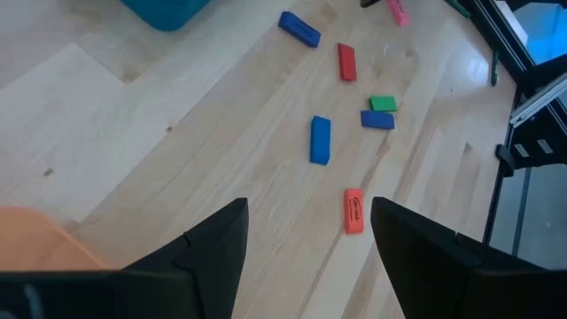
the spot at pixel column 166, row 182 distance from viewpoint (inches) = 8.9
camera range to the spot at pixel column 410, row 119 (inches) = 15.4
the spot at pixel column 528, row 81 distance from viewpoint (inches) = 22.6
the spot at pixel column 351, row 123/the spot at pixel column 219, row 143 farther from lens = spot at pixel column 351, row 123
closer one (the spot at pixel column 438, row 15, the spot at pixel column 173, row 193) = spot at pixel column 173, row 193
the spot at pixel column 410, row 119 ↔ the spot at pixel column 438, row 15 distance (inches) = 9.1
